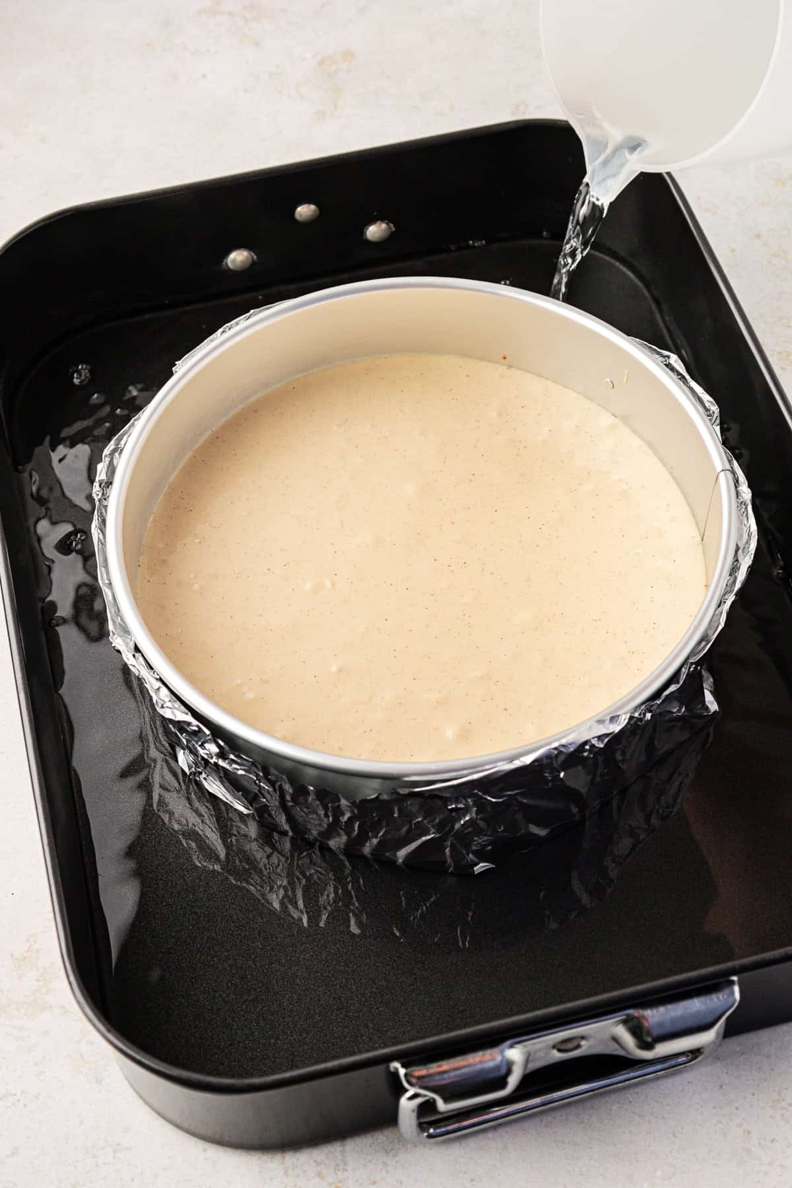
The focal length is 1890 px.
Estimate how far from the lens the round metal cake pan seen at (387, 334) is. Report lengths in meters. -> 0.767 meters
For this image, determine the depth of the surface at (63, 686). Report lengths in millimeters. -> 710 millimeters
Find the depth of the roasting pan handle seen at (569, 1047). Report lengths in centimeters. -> 61.6 centimeters
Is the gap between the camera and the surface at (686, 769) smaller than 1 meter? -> yes
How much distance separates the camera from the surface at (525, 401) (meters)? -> 0.770 meters
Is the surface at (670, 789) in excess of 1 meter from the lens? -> no
